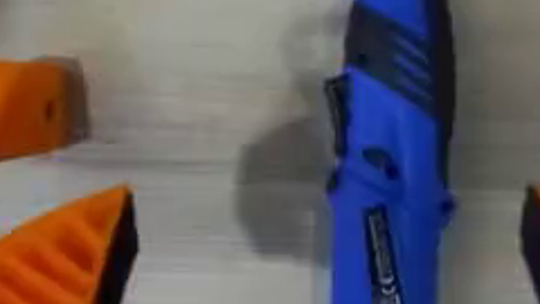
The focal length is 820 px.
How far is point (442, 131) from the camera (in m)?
0.344
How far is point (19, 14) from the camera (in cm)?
37.5
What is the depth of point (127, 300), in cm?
39.0
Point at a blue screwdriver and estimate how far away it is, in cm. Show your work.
Position in the image: (390, 91)
Edges: (331, 207), (453, 207)
Apparent span = 453 - 331 = 122 px
Actual span ~ 5.2 cm
Distance = focal length * actual span / apparent span = 820 * 5.2 / 122 = 35.0 cm
